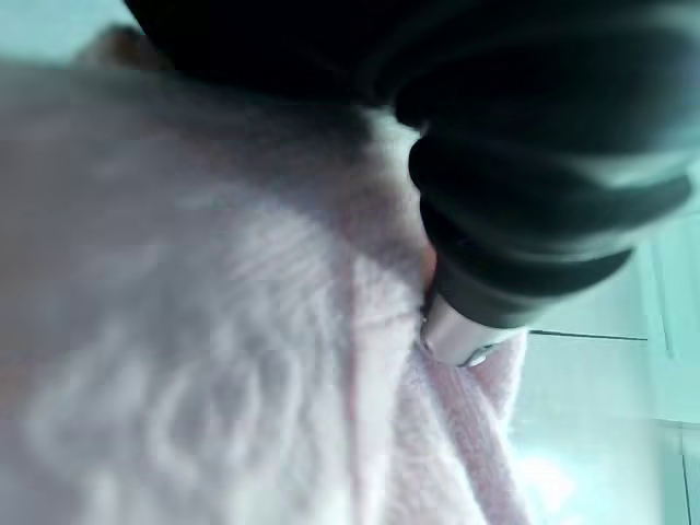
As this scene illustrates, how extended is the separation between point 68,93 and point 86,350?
0.258 ft

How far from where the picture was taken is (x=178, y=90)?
0.360ft

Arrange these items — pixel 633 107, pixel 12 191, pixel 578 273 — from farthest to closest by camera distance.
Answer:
1. pixel 12 191
2. pixel 578 273
3. pixel 633 107

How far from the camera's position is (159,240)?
10.9cm

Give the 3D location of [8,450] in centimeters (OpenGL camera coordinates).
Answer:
(-7.4, -3.5, -7.1)

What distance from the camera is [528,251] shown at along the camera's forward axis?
0.207 ft

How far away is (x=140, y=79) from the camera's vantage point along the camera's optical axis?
0.352 ft

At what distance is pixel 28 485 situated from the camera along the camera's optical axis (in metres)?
0.073

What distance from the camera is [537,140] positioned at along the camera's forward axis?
44 mm

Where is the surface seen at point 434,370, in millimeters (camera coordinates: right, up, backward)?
(25, -28, -112)

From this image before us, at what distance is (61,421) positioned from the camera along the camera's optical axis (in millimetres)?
82

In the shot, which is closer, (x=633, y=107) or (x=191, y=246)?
(x=633, y=107)

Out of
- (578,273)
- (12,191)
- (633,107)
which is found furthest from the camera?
(12,191)

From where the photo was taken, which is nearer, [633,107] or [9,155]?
[633,107]

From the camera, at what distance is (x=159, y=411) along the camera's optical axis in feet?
0.304

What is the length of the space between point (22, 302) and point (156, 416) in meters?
0.045

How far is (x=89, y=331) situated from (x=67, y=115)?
0.227ft

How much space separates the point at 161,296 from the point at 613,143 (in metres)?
0.111

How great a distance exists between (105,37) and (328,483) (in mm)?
164

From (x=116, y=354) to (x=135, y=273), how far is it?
0.024 meters

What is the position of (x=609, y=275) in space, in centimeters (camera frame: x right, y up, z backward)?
(5.7, 0.2, -7.7)

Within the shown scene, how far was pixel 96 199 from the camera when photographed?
0.107 m

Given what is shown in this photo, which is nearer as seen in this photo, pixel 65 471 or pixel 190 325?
pixel 65 471
